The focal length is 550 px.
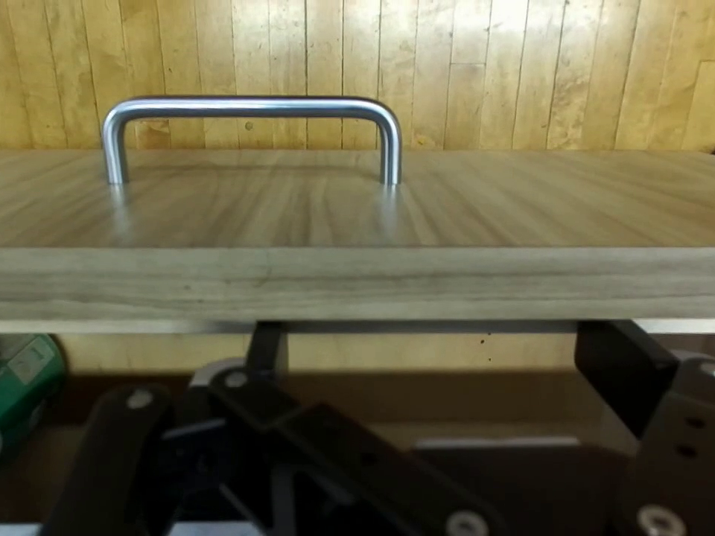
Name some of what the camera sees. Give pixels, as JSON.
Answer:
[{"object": "pulled-out wooden drawer", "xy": [267, 283]}]

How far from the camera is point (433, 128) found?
922 millimetres

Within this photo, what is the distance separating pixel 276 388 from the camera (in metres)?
0.11

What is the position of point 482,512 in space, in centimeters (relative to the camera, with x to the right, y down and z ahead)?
(1.6, 3.2, 7.3)

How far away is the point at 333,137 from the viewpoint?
91.2 cm

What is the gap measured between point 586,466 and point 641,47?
975mm

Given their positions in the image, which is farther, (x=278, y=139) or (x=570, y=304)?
(x=278, y=139)

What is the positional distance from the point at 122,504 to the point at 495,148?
0.93 meters

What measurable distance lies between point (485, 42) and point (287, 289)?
2.811ft

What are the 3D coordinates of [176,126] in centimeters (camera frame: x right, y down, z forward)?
(-29.9, -23.5, 89.0)

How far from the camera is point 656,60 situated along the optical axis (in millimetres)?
900

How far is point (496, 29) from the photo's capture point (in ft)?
2.87

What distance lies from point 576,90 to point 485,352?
0.79m

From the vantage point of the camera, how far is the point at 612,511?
75 mm

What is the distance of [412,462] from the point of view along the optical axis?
0.08 m

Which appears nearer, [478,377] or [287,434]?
[287,434]

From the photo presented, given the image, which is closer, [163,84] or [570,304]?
[570,304]

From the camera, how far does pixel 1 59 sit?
0.84m
